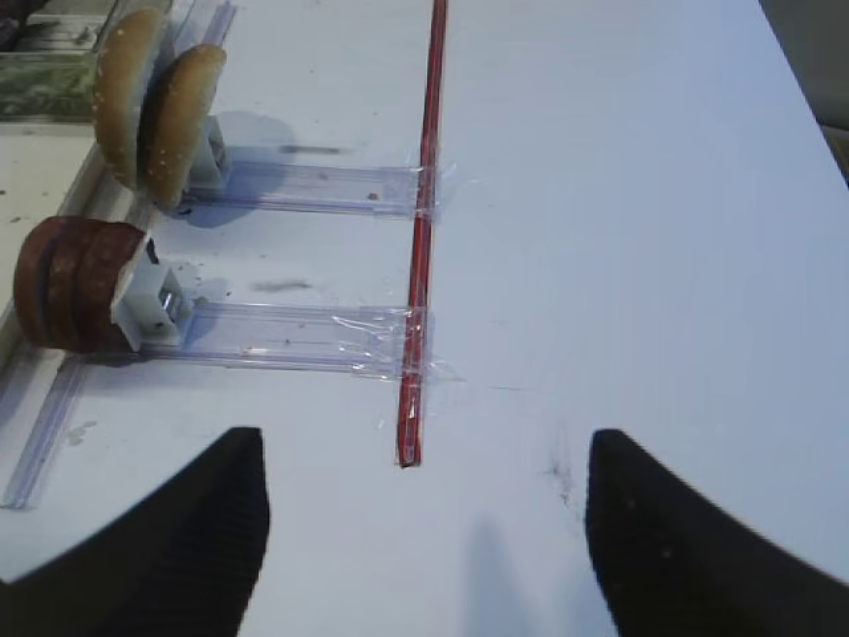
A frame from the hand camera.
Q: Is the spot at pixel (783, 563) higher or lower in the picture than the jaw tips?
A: Lower
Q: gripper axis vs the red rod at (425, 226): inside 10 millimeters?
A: No
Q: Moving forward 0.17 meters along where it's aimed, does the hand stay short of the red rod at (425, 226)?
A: Yes
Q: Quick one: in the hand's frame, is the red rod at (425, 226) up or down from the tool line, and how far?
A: Down 28 millimeters
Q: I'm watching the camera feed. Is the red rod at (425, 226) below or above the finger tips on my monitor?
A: Above
